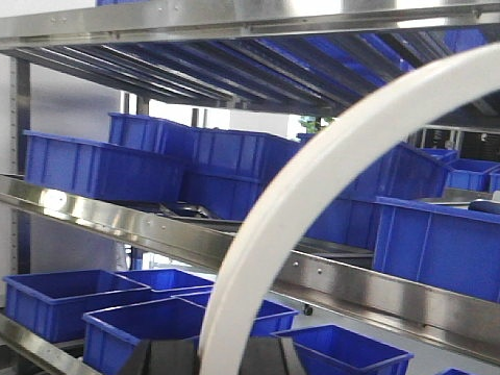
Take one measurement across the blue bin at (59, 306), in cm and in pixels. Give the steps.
True size ≈ 55.6 cm
Endpoints: (5, 310), (138, 301)
Size in the image = √((138 - 5)² + (310 - 301)²) = 133 px
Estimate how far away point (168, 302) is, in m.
1.97
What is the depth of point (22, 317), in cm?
205.6
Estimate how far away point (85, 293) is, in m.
2.23
